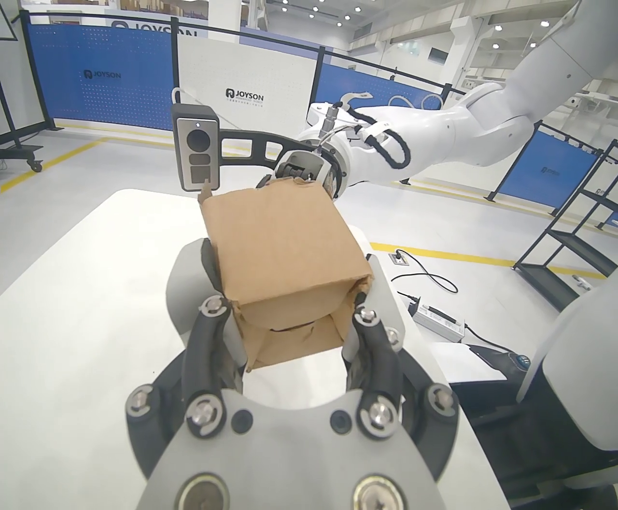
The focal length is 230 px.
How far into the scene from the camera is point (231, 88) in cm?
234.0

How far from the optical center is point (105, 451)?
0.592 ft

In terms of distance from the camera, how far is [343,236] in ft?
0.36

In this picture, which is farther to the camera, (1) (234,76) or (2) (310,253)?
(1) (234,76)

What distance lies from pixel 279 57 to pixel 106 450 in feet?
9.72

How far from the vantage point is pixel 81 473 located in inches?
6.43

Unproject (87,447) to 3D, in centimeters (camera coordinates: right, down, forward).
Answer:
(-18.0, 16.2, 17.9)

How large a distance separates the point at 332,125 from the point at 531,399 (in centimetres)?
75.0

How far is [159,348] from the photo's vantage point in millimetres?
264

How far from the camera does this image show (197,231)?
45.1 cm

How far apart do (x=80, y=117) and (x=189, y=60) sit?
145.0cm

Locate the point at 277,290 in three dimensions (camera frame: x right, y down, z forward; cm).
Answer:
(-0.7, 1.3, 9.4)

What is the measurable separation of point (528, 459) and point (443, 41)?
5.95 m

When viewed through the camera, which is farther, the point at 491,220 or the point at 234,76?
the point at 491,220

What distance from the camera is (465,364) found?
0.63 meters

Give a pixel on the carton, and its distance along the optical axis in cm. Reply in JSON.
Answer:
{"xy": [280, 251], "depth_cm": 10.4}

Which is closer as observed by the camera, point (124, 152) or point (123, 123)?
point (124, 152)

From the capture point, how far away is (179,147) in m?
0.18
